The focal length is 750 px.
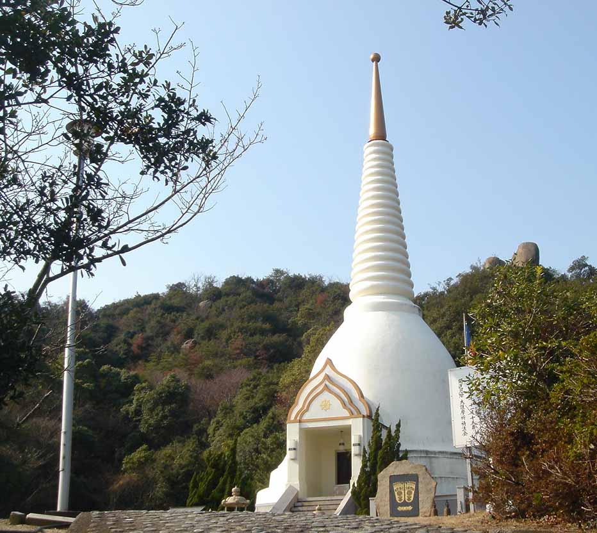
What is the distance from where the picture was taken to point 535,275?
563 inches

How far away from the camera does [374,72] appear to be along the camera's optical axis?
2641 centimetres

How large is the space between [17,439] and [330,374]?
51.9ft

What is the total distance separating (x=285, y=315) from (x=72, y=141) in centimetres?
5020

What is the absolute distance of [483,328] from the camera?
46.3ft

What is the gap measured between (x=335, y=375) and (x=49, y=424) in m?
16.4

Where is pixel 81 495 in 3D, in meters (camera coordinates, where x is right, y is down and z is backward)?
(-9.46, 9.99, -32.78)

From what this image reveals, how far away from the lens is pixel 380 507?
15.6 m

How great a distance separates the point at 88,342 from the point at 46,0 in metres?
43.0

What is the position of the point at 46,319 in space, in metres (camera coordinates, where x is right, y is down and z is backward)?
(-2.56, 0.54, -7.62)

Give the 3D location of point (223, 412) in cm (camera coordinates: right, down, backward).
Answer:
(-383, 750, -3853)

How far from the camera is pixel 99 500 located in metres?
32.9

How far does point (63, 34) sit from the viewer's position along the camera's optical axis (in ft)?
22.6

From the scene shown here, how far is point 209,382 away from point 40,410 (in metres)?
11.7

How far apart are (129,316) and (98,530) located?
48.1 metres

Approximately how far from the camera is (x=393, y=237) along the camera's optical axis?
2431 centimetres

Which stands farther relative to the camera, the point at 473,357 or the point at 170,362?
the point at 170,362

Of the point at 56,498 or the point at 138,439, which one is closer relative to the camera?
the point at 56,498

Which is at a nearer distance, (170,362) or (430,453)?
(430,453)

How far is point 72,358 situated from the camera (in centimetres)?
1656

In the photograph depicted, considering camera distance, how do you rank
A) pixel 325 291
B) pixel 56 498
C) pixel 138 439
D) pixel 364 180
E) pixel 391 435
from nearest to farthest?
1. pixel 391 435
2. pixel 364 180
3. pixel 56 498
4. pixel 138 439
5. pixel 325 291

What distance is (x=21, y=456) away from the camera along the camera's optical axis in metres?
29.2

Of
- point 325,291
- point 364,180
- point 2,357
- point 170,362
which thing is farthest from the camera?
point 325,291
